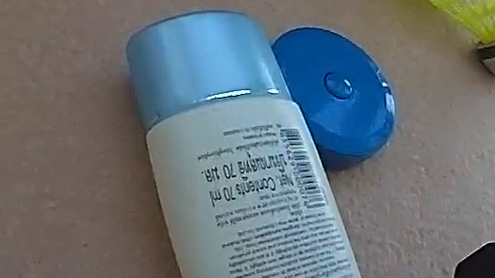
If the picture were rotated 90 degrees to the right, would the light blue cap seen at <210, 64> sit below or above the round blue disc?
Above
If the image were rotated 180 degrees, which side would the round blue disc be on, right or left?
Left
